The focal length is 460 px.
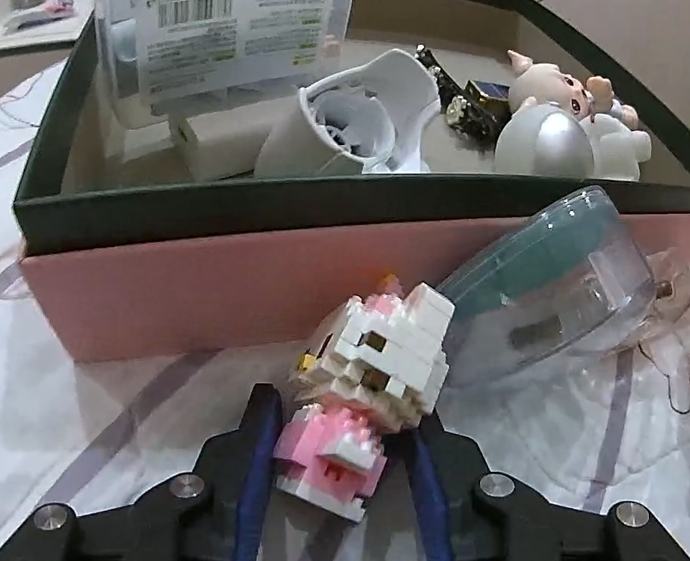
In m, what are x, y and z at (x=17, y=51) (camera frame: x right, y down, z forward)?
(-0.743, -0.525, 0.758)

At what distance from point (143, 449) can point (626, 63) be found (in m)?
1.92

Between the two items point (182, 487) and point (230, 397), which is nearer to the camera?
point (182, 487)

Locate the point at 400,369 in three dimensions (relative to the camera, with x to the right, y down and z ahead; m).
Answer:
(0.012, 0.019, 0.098)

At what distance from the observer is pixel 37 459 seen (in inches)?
3.65

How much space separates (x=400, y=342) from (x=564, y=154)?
4.37 inches

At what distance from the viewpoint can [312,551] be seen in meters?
0.10

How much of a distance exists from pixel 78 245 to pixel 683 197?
190 millimetres

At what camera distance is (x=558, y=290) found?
101 mm

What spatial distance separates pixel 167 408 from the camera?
0.11m

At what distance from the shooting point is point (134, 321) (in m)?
0.10

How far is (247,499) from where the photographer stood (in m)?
0.08

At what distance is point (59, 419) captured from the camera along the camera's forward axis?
0.10 m

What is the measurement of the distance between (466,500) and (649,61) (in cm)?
196.7

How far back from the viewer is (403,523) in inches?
4.14

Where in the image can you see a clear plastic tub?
(555, 289)

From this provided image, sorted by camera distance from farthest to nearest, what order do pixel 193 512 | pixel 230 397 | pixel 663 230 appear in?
1. pixel 663 230
2. pixel 230 397
3. pixel 193 512

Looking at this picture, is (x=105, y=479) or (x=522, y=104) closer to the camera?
(x=105, y=479)

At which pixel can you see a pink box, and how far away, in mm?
[225,289], 104 mm
